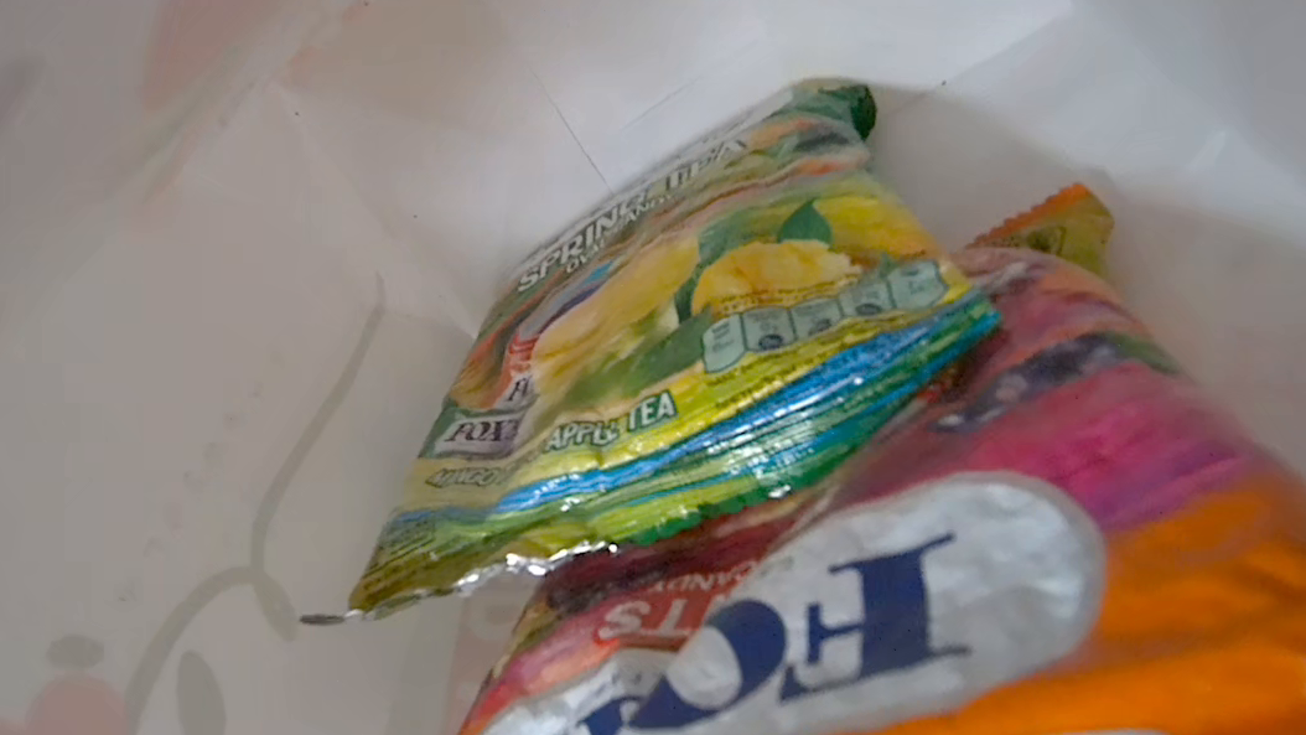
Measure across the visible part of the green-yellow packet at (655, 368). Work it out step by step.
Actual size ≈ 14.2 cm
Opposite edges: (385, 523), (917, 219)
Size in pixels = sqrt((917 - 385)^2 + (523 - 219)^2) = 613 px
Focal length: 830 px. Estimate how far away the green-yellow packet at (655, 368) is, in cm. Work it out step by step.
Depth = focal length * actual size / size in pixels = 830 * 14.2 / 613 = 19.2 cm
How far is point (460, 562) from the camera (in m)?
0.19
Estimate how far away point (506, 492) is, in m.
0.19
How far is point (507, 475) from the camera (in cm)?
19.7
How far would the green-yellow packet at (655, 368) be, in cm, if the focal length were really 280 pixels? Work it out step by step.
Depth = focal length * actual size / size in pixels = 280 * 14.2 / 613 = 6.5 cm
